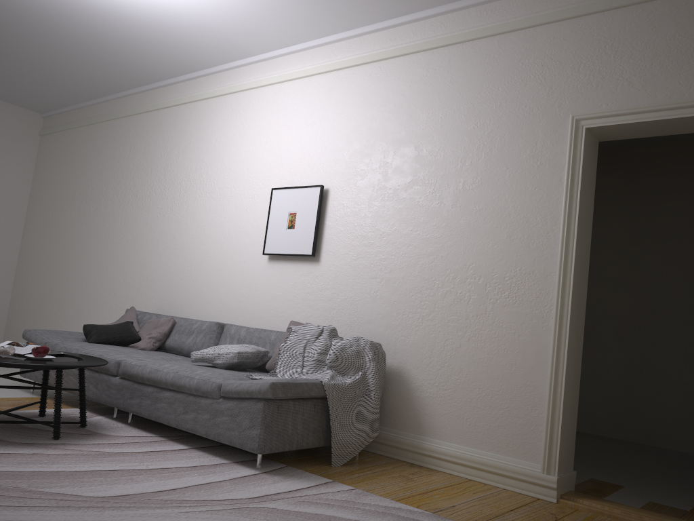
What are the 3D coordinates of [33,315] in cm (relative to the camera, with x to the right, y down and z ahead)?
(-422, 67, 750)

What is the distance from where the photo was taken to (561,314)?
3501mm

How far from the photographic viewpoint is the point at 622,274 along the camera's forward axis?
6582 millimetres

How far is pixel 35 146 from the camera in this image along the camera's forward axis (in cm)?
817

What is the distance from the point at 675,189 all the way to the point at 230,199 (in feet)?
15.2

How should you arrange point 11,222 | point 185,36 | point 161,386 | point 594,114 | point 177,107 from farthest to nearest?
point 11,222
point 177,107
point 185,36
point 161,386
point 594,114

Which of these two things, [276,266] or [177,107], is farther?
[177,107]

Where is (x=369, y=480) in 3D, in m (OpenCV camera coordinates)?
(-0.01, 1.23, 3.37)

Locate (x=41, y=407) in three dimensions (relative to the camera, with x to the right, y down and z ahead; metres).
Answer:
(-2.17, 0.96, 3.96)

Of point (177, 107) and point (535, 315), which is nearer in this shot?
point (535, 315)

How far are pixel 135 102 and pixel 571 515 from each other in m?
6.12

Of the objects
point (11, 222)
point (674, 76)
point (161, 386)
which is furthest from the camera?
point (11, 222)

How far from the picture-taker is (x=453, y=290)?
3970mm

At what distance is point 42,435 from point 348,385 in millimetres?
1795

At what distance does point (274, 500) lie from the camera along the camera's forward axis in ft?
9.08

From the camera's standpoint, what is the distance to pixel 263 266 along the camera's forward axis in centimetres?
511

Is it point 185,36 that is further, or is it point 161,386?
point 185,36

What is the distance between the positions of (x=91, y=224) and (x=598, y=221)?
585 centimetres

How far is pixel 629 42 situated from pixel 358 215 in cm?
214

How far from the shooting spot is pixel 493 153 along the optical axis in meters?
3.96

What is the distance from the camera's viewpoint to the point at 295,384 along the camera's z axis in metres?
3.38

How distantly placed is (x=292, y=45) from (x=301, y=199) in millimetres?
1440

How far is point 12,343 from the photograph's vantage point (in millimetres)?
3831
